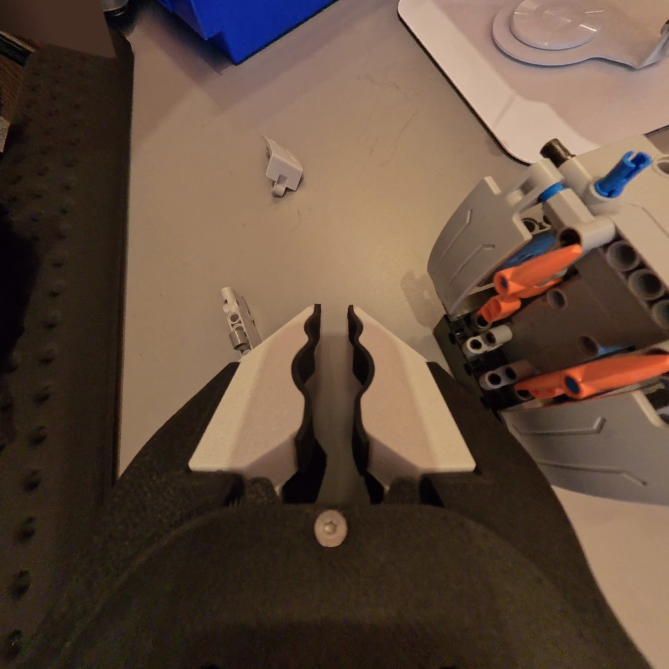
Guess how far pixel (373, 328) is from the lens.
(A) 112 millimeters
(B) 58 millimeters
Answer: A
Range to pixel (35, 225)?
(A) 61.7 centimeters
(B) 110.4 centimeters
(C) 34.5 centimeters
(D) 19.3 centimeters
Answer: D
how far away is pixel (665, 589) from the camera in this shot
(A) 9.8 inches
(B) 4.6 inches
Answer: B
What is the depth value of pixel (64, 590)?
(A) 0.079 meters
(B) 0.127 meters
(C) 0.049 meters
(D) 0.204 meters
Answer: B
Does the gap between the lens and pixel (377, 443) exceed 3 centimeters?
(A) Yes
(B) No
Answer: A
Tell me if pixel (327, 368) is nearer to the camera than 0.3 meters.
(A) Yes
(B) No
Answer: A
